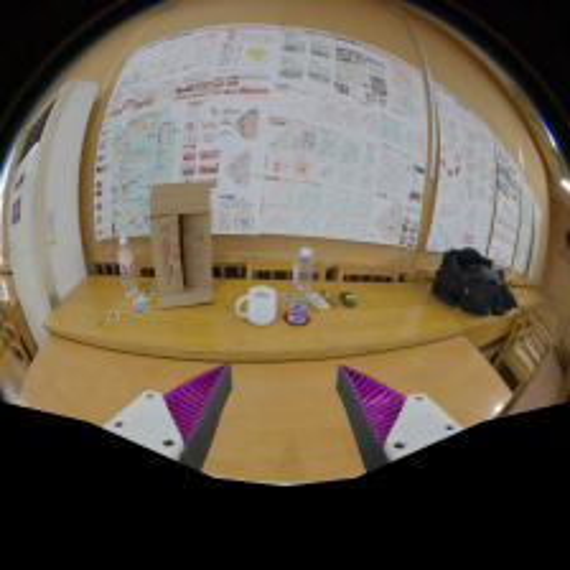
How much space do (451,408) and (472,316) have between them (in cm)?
63.5

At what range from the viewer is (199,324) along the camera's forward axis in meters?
0.641

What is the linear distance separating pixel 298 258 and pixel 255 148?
51.0cm

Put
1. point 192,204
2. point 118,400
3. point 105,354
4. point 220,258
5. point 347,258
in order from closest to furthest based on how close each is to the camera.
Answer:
1. point 118,400
2. point 105,354
3. point 192,204
4. point 220,258
5. point 347,258

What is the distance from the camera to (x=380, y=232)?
997 mm

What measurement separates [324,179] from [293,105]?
1.185 feet

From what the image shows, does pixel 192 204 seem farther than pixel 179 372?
Yes

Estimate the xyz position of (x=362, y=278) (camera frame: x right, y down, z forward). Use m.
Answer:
(0.399, -0.028, 1.103)

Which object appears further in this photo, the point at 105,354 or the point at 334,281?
the point at 334,281

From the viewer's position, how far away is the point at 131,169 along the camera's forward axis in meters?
0.696

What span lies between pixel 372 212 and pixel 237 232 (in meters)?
0.620

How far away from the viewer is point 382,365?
24.21 inches

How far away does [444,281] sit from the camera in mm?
910

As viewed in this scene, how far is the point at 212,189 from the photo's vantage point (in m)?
0.811

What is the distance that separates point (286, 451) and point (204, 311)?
0.506 metres

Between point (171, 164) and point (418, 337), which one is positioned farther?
point (171, 164)

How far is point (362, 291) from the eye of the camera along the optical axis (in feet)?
3.178

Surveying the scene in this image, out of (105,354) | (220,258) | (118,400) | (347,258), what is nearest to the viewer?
(118,400)

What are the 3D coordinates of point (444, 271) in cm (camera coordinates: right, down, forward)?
(78.9, -6.5, 89.9)

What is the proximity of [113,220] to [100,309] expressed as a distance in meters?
0.444

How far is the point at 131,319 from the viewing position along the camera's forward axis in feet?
1.969

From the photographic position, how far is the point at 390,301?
0.902 meters

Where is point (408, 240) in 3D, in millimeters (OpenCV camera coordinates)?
(651, -231, 1035)
